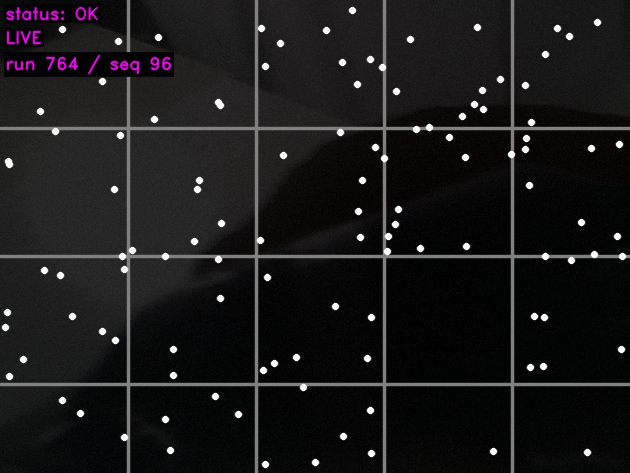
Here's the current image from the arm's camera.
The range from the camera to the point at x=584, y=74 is 21 inches.
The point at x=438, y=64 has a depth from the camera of 27 inches.
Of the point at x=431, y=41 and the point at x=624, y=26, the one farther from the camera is the point at x=431, y=41.
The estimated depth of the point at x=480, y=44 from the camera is 24 inches.
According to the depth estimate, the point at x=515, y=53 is 23 inches from the camera.
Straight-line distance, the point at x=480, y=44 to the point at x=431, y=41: 3 inches.
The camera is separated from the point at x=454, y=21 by 25 inches.
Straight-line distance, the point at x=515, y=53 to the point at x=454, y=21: 4 inches.
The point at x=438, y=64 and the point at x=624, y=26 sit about 10 inches from each other.
